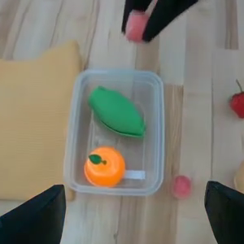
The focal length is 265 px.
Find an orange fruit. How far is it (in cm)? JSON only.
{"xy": [105, 169], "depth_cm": 32.6}
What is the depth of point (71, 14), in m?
0.473
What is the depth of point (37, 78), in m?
0.394
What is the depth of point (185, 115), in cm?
40.0
